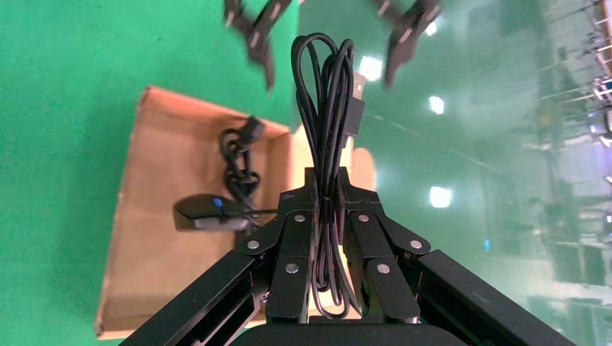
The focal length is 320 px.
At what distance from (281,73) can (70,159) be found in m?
0.284

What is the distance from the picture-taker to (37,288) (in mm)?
270

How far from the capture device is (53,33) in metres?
0.307

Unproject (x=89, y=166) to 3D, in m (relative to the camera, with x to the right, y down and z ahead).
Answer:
(-0.215, -0.010, 0.307)

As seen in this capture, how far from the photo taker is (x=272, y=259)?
104mm

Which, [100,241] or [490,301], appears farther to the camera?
[100,241]

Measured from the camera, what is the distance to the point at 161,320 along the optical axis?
7.3 centimetres

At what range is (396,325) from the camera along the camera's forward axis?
0.066 metres

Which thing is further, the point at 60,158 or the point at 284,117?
the point at 284,117

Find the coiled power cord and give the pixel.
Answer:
[239, 162]

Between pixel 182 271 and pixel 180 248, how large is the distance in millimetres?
24

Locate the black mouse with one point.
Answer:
[210, 212]

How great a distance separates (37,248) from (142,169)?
4.33 inches

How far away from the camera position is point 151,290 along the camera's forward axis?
315 millimetres

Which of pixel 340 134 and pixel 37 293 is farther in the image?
pixel 37 293

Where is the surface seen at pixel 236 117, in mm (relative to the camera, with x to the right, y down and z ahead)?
(-82, -67, 360)

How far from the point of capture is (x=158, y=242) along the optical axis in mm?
327

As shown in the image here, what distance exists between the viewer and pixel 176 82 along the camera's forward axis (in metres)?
0.371
